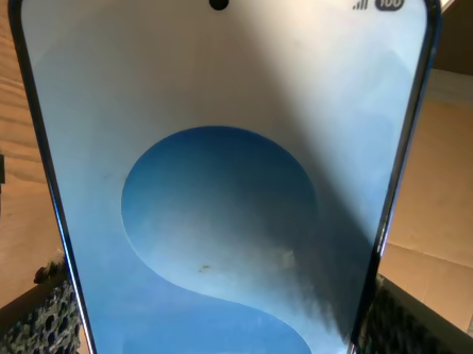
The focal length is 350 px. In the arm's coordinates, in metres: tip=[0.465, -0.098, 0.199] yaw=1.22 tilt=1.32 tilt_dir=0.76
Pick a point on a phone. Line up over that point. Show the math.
Phone: pixel (224, 89)
Spot straight below the gripper: (222, 290)
Gap right in the image ~ 0.020 m
Gap up in the image ~ 0.052 m
Image right, in the arm's axes = (cos(yaw), sin(yaw)) = (cos(1.22), sin(1.22)) = (0.344, 0.939)
Image up, in the arm's axes = (-sin(yaw), cos(yaw)) = (-0.939, 0.344)
Move = gap right * image right + gap up * image up = 0.020 * (0.344, 0.939) + 0.052 * (-0.939, 0.344) = (-0.042, 0.037) m
Target = tip + move = (0.465, -0.098) + (-0.042, 0.037) = (0.423, -0.061) m
Distance to move = sqrt((-0.042)**2 + 0.037**2) = 0.056 m
Lined up before moving (within 0.02 m)? 0.056 >= 0.02, so no
